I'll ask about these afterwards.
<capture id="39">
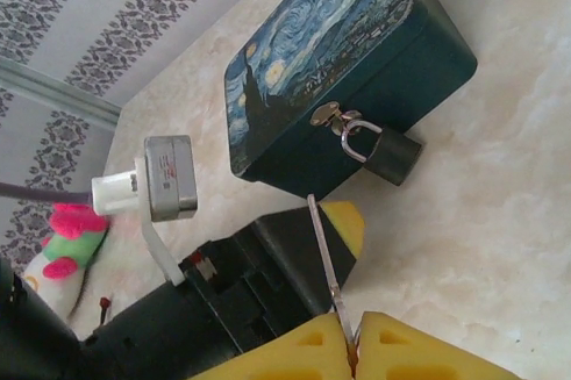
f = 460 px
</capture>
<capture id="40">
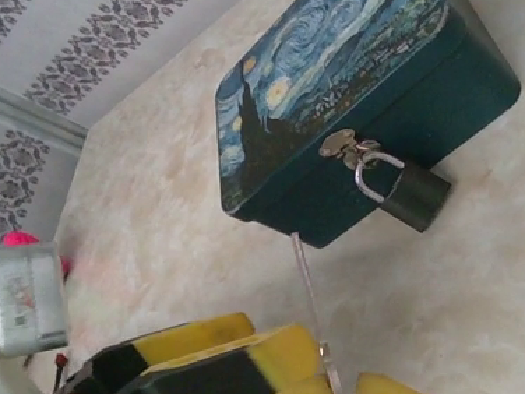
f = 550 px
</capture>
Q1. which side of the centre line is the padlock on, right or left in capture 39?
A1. right

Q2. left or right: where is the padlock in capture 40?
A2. right

